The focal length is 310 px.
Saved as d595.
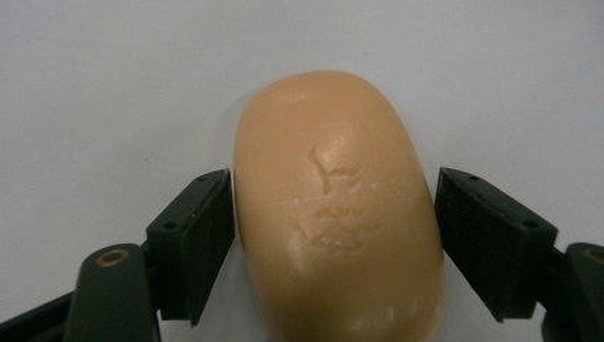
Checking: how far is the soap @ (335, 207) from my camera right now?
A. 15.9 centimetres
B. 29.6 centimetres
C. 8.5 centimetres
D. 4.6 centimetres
C
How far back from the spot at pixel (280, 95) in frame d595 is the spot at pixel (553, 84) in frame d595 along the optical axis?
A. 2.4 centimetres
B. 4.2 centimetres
A
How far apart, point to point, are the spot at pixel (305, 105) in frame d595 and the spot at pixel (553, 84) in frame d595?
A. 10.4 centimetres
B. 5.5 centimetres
A
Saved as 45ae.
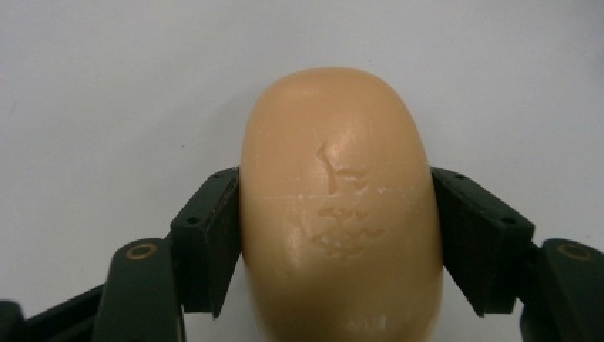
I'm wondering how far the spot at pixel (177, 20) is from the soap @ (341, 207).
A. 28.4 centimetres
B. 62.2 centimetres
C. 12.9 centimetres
C
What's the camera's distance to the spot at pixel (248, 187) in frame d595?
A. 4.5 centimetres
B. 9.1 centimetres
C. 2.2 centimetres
B
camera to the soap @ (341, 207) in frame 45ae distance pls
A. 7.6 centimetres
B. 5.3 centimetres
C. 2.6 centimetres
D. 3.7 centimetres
A
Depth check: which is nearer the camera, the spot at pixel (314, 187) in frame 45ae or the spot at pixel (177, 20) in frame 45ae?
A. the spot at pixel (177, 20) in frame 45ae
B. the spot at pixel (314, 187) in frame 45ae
B
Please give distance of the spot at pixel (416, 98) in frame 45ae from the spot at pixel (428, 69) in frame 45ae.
1.6 centimetres
